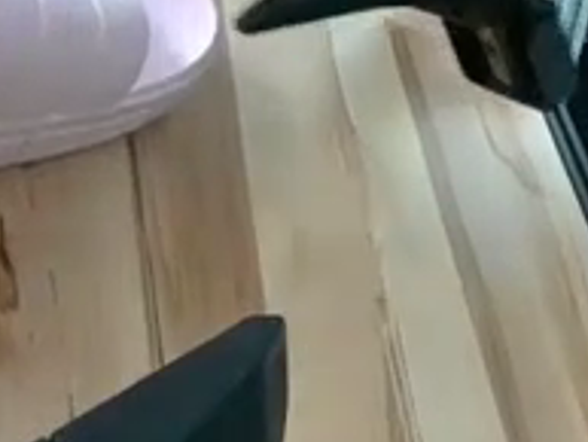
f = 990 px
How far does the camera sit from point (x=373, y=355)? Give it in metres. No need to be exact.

about 0.33 m

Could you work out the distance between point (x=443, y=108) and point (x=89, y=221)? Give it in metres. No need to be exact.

about 0.20 m

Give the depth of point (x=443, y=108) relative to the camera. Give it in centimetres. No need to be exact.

about 46 cm

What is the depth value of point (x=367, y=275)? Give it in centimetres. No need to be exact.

about 36 cm

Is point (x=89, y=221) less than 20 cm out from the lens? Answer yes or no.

no

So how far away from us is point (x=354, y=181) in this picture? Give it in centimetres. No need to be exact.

about 39 cm

